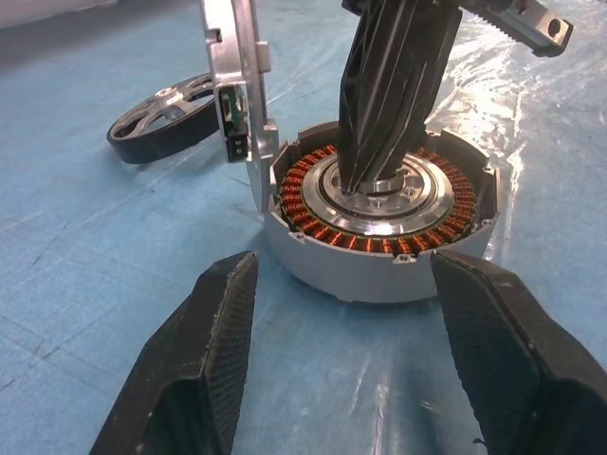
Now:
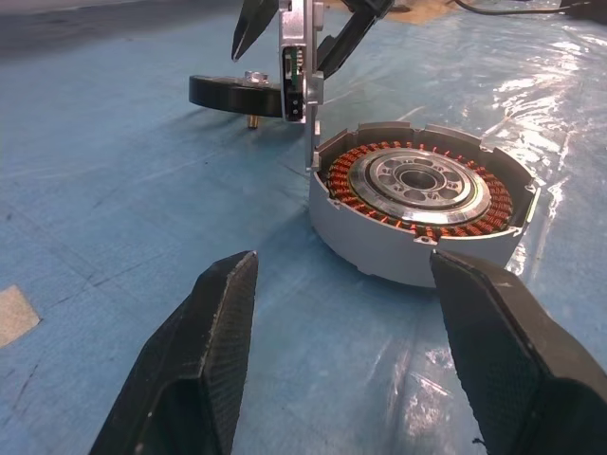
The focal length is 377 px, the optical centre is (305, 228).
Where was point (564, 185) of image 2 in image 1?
[522, 152]
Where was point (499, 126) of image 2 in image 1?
[450, 98]
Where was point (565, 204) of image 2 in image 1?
[526, 173]
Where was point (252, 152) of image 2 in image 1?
[200, 169]
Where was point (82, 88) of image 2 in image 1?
[5, 125]
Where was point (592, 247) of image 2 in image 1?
[557, 216]
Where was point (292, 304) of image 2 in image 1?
[262, 339]
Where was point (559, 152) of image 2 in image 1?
[512, 117]
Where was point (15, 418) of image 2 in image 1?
out of view
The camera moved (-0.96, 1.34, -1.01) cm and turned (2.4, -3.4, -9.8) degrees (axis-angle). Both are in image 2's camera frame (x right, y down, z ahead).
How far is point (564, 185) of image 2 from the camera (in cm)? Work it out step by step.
Match in image 1: (522, 152)
Lens distortion: small
With the camera's turn undone = (522, 152) rotated by (-2.4, 3.4, 9.8) degrees = (560, 207)
Disparity in y = 207 - 185 = 22 px
Pixels from centre = 207 - 228 = -21 px
Depth = (focal length · move down - pixels from centre · move ahead) / disparity = (377 · 1.34 - (-21) · (-1.01)) / 22 = (505.18 - 21.21) / 22 = 483.97 / 22 = 22.0 cm
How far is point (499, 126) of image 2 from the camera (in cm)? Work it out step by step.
Match in image 1: (450, 98)
Lens distortion: small
With the camera's turn undone = (450, 98) rotated by (-2.4, 3.4, 9.8) degrees = (493, 141)
Disparity in y = 141 - 126 = 15 px
Pixels from centre = 141 - 228 = -87 px
Depth = (focal length · move down - pixels from centre · move ahead) / disparity = (377 · 1.34 - (-87) · (-1.01)) / 15 = (505.18 - 87.87) / 15 = 417.31 / 15 = 27.8 cm
